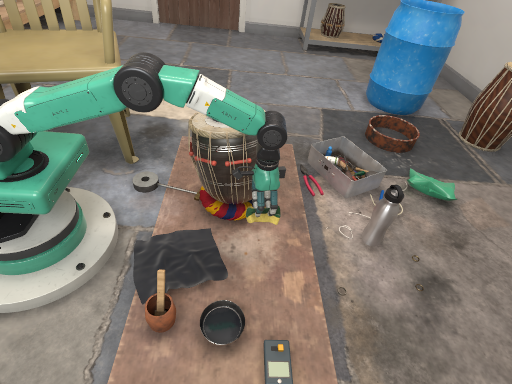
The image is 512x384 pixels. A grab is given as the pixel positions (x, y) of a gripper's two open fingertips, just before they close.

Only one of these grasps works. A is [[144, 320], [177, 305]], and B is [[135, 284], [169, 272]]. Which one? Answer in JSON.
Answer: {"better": "A", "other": "off_balance"}

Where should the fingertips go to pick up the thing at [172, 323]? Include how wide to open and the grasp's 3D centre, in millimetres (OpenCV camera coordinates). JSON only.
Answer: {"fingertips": [[141, 309], [175, 298]], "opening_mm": 90, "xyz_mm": [-259, 299, 824]}

